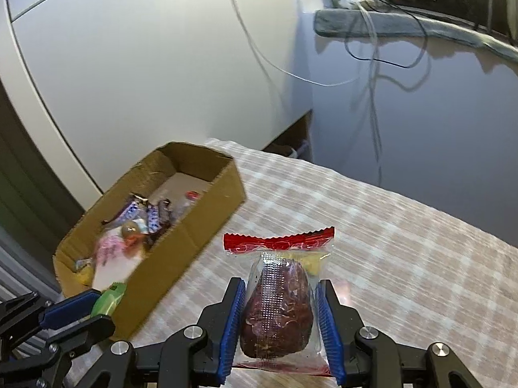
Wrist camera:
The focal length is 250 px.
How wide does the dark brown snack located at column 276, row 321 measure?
28 millimeters

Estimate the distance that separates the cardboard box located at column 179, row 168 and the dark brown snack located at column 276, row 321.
361 millimeters

